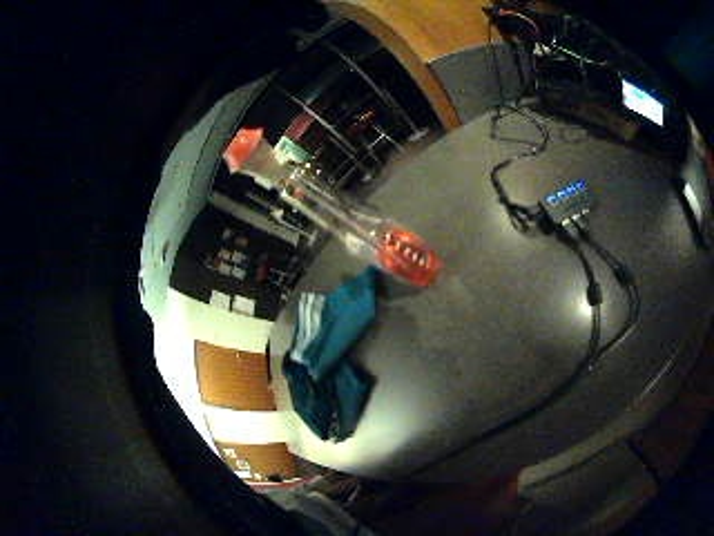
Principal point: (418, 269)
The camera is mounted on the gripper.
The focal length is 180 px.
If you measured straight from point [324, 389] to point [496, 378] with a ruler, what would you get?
~32.7 centimetres.
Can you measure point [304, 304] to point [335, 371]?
~20.1 centimetres.
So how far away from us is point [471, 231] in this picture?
~26.9 centimetres.
